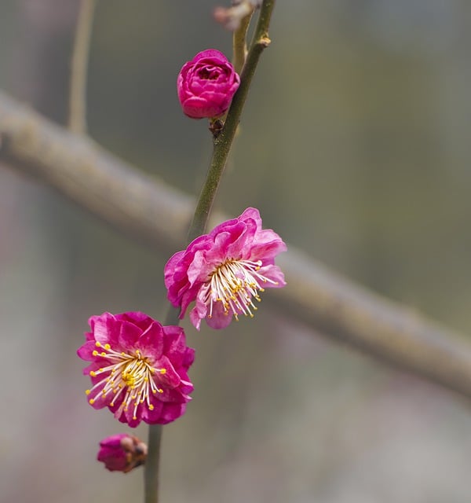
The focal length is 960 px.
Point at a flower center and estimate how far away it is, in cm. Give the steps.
Pixel: (125, 379)
Endpoints: (93, 354), (162, 392)
Size in pixels = √((162 - 93)² + (392 - 354)²) = 79 px
Physical size ≈ 1.7 cm
Depth = focal length × physical size / size in pixels = 960 × 1.7 / 79 = 20.7 cm
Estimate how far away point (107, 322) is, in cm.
19.9
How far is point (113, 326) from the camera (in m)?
0.20
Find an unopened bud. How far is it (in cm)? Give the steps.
Pixel: (122, 453)
Endpoints: (98, 453), (146, 452)
Size in pixels = √((146 - 98)² + (453 - 452)²) = 48 px
Physical size ≈ 1.1 cm
Depth = focal length × physical size / size in pixels = 960 × 1.1 / 48 = 22.0 cm
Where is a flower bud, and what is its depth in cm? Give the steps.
Pixel: (206, 85)
Endpoints: (195, 118), (218, 51)
Size in pixels = √((218 - 195)² + (118 - 51)²) = 71 px
Physical size ≈ 1.4 cm
Depth = focal length × physical size / size in pixels = 960 × 1.4 / 71 = 18.9 cm
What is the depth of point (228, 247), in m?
0.20
